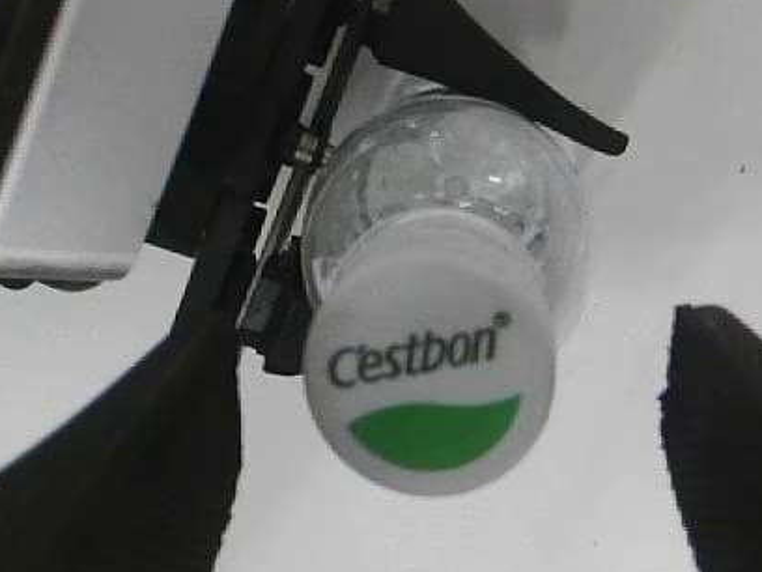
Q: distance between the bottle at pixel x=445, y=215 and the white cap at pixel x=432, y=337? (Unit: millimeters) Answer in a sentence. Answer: The direct distance between the bottle at pixel x=445, y=215 and the white cap at pixel x=432, y=337 works out to 22 millimeters.
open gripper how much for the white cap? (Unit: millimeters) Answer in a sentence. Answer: The physical width of the white cap comes out to 30 millimeters.
